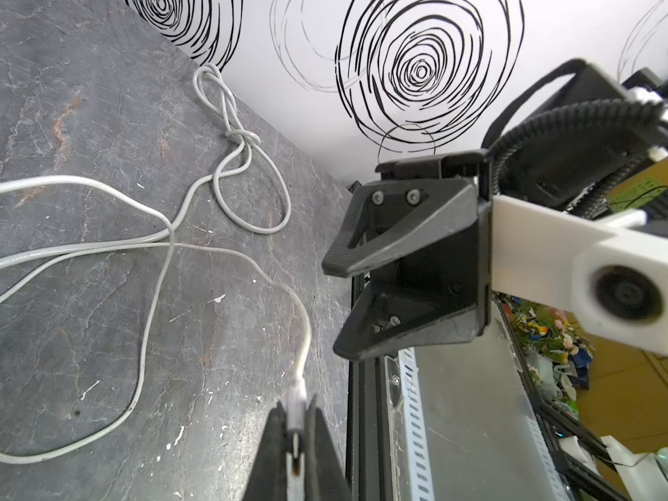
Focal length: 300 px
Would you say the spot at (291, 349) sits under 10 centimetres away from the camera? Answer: no
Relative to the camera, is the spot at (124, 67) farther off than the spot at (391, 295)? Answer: yes
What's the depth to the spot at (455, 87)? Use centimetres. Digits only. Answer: 61.8
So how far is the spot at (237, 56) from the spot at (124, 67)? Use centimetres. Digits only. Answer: 24.5
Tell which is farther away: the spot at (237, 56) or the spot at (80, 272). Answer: spot at (237, 56)
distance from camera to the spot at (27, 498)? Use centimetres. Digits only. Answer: 15.4
